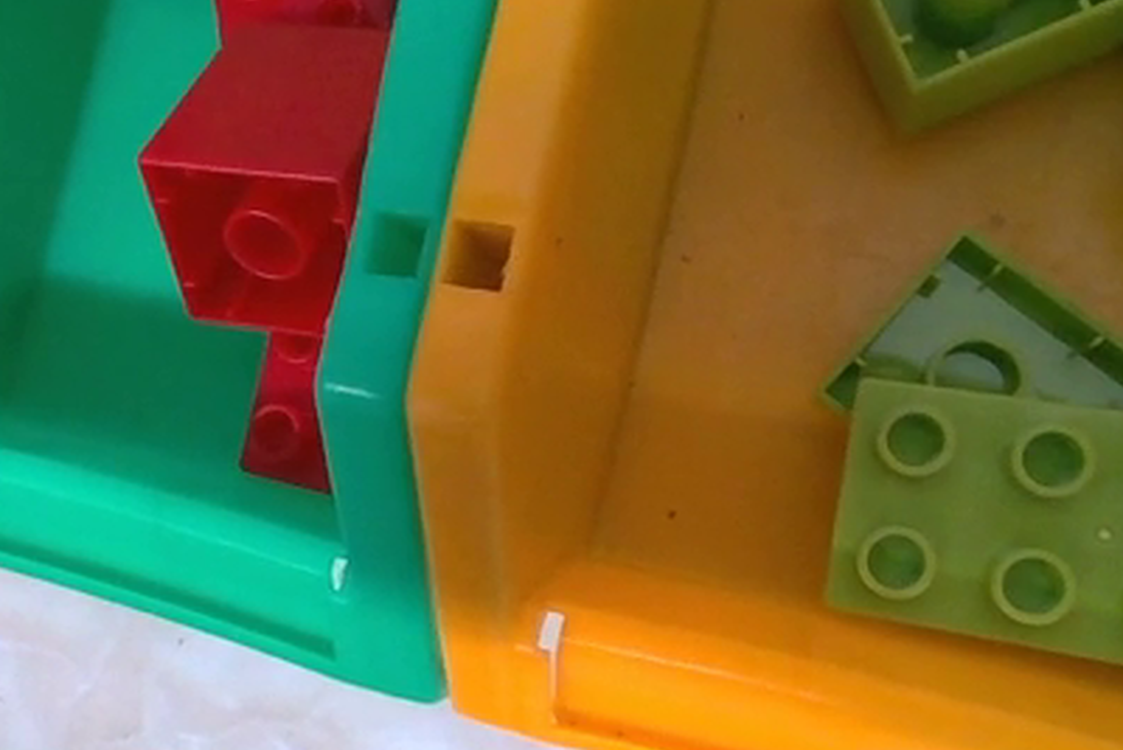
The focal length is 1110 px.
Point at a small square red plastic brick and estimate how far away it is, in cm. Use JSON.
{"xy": [254, 164], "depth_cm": 15.2}
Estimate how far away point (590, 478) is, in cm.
16.8
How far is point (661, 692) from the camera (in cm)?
14.1
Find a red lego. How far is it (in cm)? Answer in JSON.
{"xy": [284, 450], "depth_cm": 17.9}
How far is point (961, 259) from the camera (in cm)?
16.2
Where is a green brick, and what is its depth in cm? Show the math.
Position in the image: (1065, 529)
Edges: (1063, 652), (1100, 411)
Size in the image = √((1100 − 1063)² + (652 − 411)²) = 244 px
Real size ≈ 3.1 cm
Distance from the camera = focal length × real size ÷ size in the image = 1110 × 3.1 ÷ 244 = 14.1 cm
